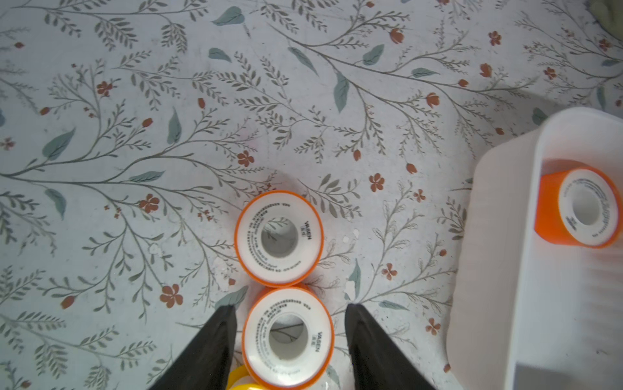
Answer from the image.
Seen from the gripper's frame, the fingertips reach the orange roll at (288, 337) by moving 8 mm to the left, 99 mm down and 52 mm forward.
